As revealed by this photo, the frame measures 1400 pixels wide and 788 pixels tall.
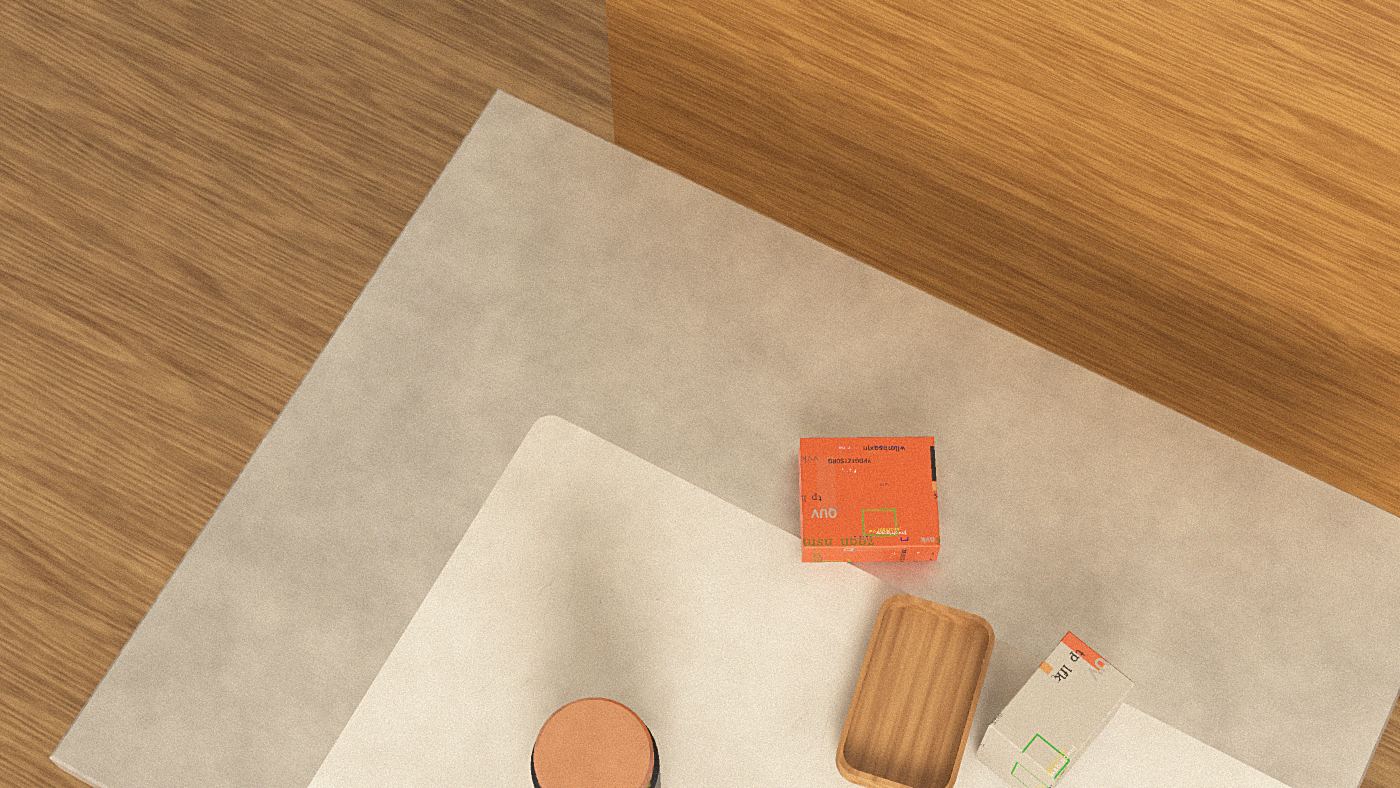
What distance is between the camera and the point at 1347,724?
4.541 ft

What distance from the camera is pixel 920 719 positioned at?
1.382 m

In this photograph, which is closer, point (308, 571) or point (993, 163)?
point (308, 571)

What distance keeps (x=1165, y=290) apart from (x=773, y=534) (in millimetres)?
423

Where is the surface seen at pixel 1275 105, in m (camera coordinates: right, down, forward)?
(0.363, -0.182, 1.421)

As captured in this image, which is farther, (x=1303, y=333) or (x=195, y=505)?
(x=195, y=505)

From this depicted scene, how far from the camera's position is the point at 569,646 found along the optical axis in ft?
4.604

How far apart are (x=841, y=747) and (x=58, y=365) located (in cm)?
133.3

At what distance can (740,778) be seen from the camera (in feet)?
4.494

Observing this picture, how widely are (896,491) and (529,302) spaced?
11.00 inches

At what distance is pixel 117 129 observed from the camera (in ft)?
8.311

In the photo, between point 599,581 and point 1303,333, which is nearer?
point 599,581

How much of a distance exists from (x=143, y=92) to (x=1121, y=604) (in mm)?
1523

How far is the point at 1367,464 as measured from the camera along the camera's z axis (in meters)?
1.750

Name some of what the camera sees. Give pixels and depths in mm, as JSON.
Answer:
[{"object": "box", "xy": [868, 499], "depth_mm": 1413}]

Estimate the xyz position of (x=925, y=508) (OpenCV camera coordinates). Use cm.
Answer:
(14.1, 7.2, 141.1)

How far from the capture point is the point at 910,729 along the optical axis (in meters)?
1.379

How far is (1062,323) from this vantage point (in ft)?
5.915
